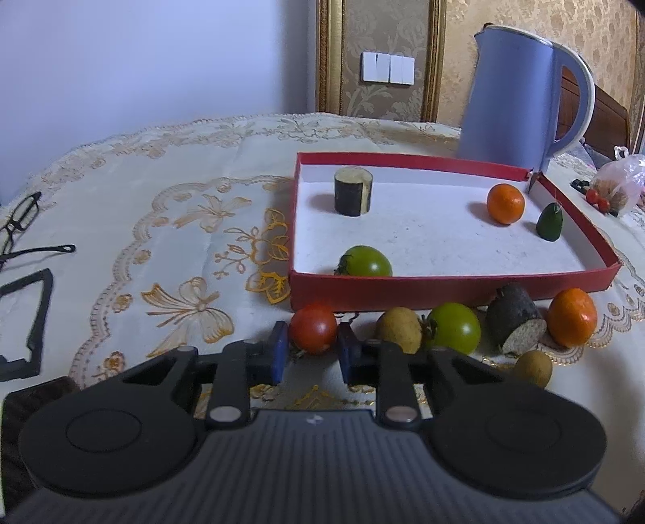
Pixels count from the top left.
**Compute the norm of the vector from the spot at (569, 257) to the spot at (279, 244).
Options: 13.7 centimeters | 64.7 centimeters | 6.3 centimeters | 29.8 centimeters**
29.8 centimeters

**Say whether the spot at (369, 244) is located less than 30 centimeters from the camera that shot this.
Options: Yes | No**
Yes

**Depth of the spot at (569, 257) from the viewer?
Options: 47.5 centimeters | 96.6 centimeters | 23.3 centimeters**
23.3 centimeters

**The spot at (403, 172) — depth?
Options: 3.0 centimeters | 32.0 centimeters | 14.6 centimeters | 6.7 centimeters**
32.0 centimeters

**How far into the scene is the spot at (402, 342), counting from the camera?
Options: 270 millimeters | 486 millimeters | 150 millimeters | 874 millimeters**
150 millimeters

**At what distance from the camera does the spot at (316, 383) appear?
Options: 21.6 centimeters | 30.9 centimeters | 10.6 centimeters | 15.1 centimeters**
15.1 centimeters

